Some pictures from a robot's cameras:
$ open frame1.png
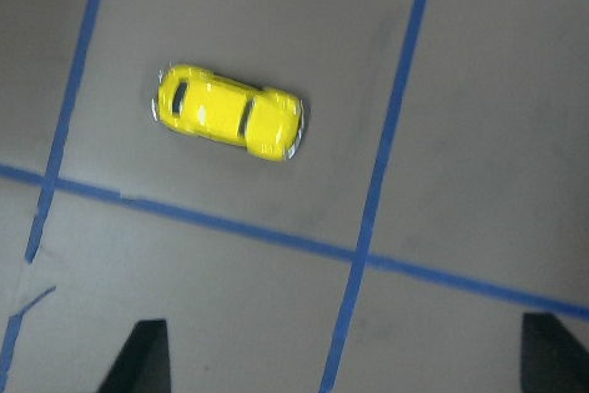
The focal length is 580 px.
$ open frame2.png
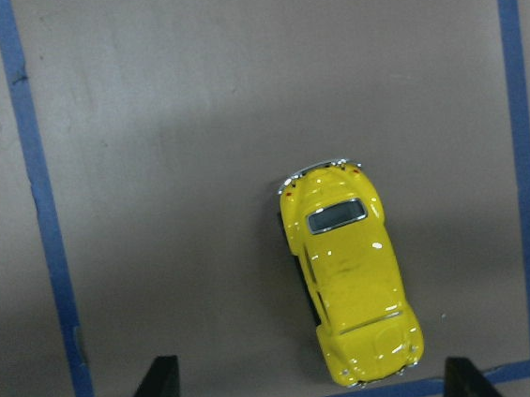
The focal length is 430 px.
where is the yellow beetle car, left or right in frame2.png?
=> Right
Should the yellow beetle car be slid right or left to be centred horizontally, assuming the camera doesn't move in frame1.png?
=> Right
